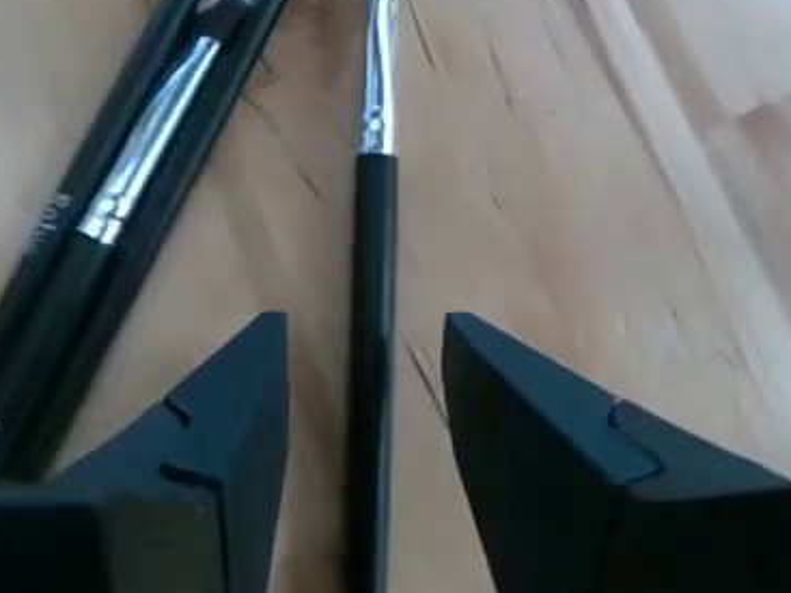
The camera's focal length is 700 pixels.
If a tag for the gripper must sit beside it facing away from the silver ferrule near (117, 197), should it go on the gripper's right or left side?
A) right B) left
A
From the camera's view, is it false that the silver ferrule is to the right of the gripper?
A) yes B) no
A
